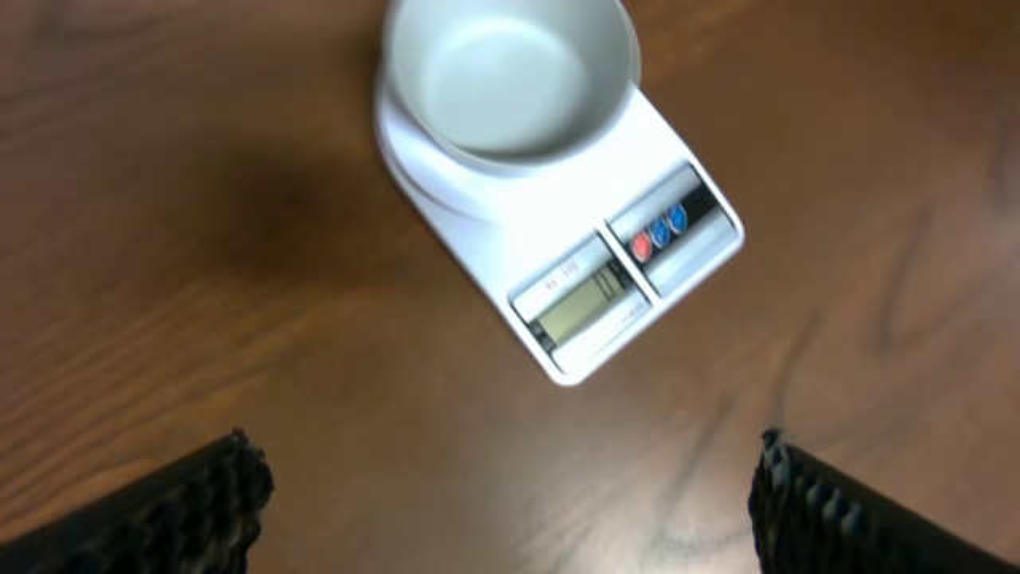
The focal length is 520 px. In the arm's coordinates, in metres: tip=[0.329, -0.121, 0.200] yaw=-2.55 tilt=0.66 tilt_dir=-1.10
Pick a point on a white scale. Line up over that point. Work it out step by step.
White scale: pixel (585, 238)
Spot straight below the gripper: (479, 416)
Error right in the picture ≈ 0.059 m
Error up in the picture ≈ 0.100 m
Picture right, in the arm's axes = (cos(yaw), sin(yaw)) = (cos(-2.55), sin(-2.55)) = (-0.830, -0.558)
Picture up, in the arm's axes = (-sin(yaw), cos(yaw)) = (0.558, -0.830)
Move = error right × picture right + error up × picture up = 0.059 × (-0.830, -0.558) + 0.100 × (0.558, -0.830) = (0.007, -0.116) m
New position = tip + move = (0.329, -0.121) + (0.007, -0.116) = (0.336, -0.237) m
Length of the move = √(0.007² + (-0.116)²) = 0.116 m
Lined up to begin with (within 0.02 m)? 0.116 ≥ 0.02, so no
